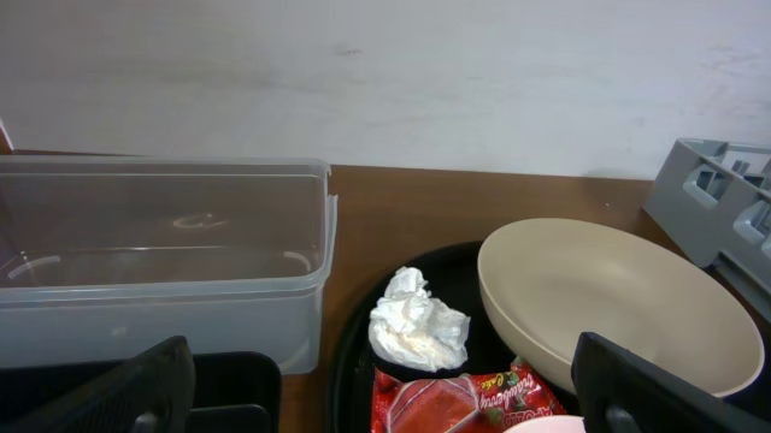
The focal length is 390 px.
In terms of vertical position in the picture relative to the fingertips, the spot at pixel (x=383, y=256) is further up.
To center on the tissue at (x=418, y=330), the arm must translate right.
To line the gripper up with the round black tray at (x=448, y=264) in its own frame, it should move 6.1 centimeters to the right and 14.9 centimeters down.
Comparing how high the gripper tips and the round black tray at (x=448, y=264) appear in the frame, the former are lower.
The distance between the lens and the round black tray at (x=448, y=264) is 40.4 centimeters.
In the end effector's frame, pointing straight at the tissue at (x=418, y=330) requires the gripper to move down.
